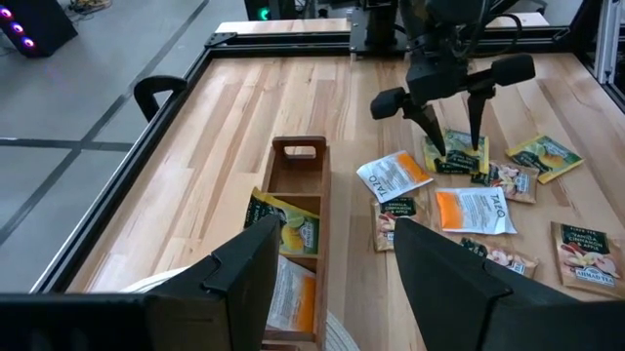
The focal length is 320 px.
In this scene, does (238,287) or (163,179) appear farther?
(163,179)

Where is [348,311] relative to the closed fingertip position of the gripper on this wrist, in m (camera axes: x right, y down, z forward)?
(0.024, 0.116, 0.210)

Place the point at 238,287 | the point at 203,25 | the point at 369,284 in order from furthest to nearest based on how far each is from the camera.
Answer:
1. the point at 203,25
2. the point at 369,284
3. the point at 238,287

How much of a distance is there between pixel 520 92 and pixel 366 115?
26.6 cm

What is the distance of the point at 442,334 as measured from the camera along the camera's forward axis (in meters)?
0.076

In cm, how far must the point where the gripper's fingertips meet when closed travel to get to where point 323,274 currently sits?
21.8

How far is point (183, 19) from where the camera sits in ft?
9.768

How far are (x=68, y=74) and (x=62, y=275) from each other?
2832mm

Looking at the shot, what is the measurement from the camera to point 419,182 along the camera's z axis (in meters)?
0.415

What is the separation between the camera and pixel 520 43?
0.602 meters

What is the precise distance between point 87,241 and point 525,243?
522 mm

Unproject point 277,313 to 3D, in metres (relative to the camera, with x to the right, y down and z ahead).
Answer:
(-0.032, 0.117, 0.272)

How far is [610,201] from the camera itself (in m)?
0.377

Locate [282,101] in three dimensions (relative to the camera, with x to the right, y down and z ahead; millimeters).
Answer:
(-57, -137, 569)

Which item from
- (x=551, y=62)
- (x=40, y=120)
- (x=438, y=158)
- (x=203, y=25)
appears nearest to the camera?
(x=438, y=158)

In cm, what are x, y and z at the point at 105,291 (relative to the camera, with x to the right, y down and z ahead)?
(-23.6, 12.8, 35.4)

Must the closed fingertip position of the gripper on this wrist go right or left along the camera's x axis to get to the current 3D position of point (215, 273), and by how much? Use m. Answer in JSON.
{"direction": "left", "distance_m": 0.030}

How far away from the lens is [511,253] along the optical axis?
0.341 meters

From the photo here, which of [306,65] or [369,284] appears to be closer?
[369,284]

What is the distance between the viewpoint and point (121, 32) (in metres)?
2.907

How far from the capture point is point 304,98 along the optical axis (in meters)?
0.568

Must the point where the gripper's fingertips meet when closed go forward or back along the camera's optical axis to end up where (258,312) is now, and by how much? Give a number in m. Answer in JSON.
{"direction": "back", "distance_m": 0.031}

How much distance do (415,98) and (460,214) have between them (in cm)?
14.9

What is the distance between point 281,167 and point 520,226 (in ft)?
0.990

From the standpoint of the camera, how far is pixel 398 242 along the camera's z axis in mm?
103

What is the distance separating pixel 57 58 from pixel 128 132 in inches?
59.00

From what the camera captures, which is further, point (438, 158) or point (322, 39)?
point (322, 39)
